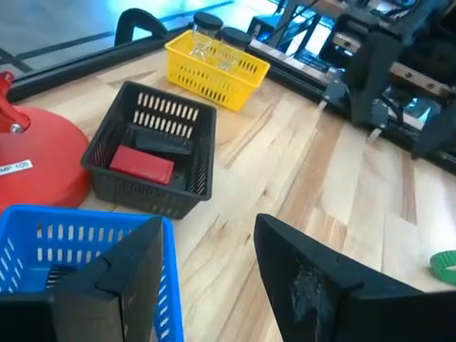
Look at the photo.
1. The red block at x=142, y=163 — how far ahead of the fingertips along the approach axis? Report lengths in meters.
0.207 meters.
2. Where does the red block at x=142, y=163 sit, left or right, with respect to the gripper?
Left.
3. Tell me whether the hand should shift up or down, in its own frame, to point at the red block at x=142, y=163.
Down.
